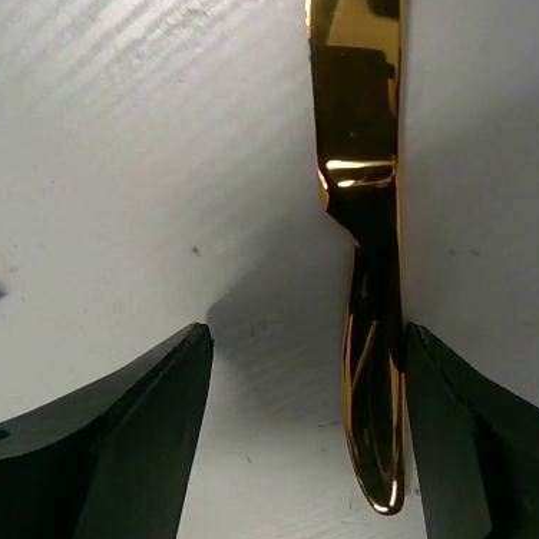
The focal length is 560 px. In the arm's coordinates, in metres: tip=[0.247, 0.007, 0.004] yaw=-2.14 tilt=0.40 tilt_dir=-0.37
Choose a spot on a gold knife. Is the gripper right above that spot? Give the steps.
Gold knife: at (360, 138)
Where the gripper would land: (306, 339)
Gap right in the image ≈ 0.013 m
Gap up in the image ≈ 0.054 m
Image right, in the arm's axes = (cos(yaw), sin(yaw)) = (cos(-2.14), sin(-2.14)) = (-0.539, -0.842)
Image up, in the arm's axes = (-sin(yaw), cos(yaw)) = (0.842, -0.539)
Move = gap right × image right + gap up × image up = 0.013 × (-0.539, -0.842) + 0.054 × (0.842, -0.539) = (0.038, -0.040) m
Target = tip + move = (0.247, 0.007) + (0.038, -0.040) = (0.285, -0.033) m
Distance to move = √(0.038² + (-0.040)²) = 0.055 m
Lined up (within 0.02 m)? 0.055 ≥ 0.02, so no
